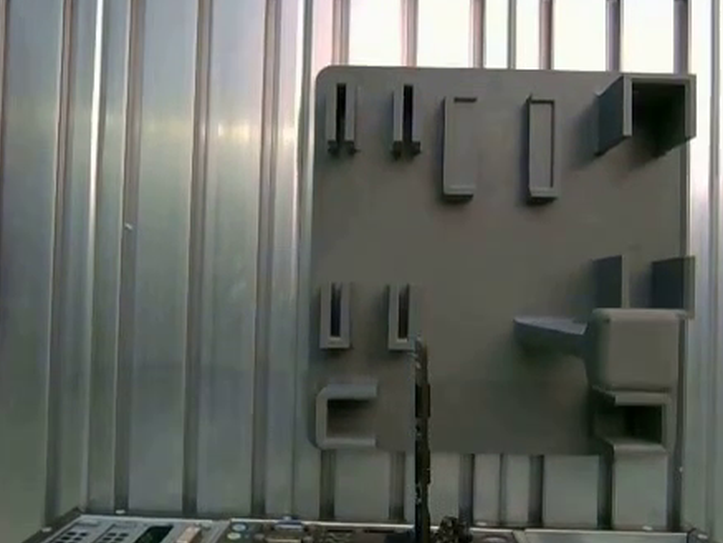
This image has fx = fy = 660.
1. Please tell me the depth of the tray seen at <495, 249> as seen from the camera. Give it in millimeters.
368
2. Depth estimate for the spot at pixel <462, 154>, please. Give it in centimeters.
36.1
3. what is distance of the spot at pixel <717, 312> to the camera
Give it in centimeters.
36.6
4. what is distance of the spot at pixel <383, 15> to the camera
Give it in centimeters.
38.0
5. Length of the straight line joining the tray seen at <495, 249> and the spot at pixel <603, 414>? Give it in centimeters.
10.8
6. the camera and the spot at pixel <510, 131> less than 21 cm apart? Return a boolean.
false
